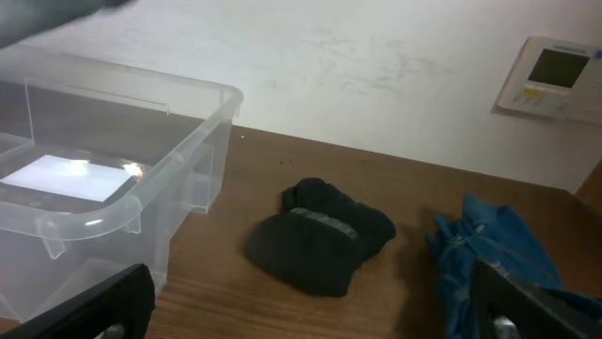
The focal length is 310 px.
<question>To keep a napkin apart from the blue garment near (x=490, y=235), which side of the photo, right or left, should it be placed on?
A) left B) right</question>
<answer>A)</answer>
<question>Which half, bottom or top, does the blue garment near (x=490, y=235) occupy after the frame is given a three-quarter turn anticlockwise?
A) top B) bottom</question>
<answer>B)</answer>
